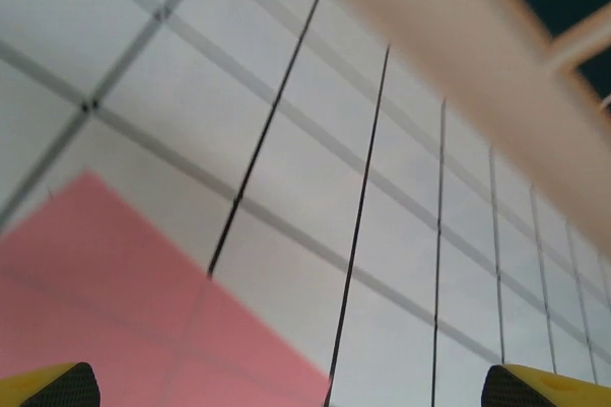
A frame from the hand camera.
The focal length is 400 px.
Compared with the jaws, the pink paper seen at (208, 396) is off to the left.
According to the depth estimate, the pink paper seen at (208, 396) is 205 mm from the camera.
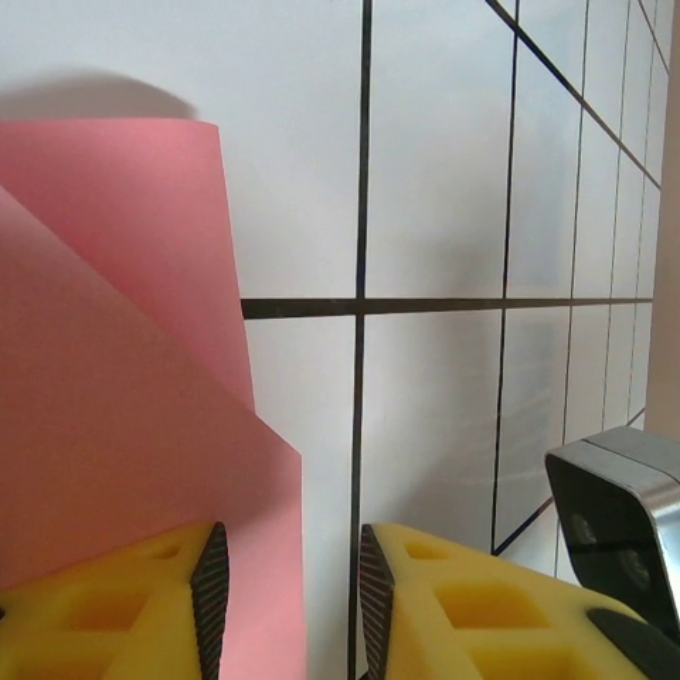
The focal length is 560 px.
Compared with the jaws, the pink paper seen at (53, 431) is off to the left.
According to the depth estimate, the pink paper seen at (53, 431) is 71 mm from the camera.
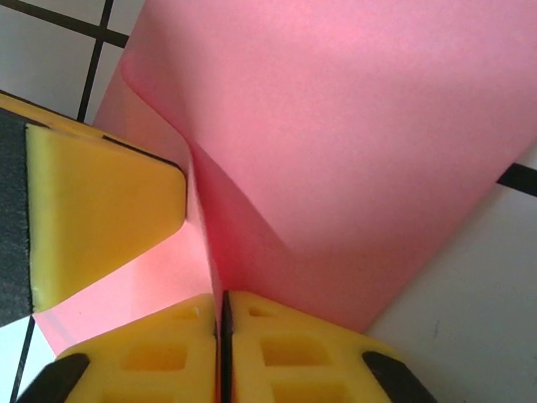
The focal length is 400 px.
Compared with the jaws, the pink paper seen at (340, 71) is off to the right.
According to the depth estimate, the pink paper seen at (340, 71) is 80 mm from the camera.
